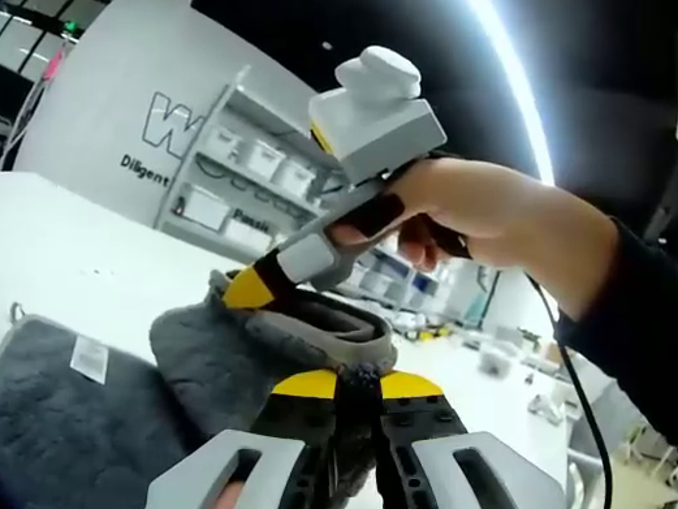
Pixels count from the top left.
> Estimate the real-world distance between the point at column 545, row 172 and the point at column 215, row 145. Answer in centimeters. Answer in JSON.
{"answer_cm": 317.8}
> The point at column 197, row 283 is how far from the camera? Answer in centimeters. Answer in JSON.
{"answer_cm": 55.2}
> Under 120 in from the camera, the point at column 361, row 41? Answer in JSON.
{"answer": true}
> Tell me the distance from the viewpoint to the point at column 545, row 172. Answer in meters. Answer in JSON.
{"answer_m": 2.199}
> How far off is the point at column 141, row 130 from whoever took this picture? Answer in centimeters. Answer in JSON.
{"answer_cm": 183.1}
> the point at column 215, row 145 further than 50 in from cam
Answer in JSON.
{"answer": true}
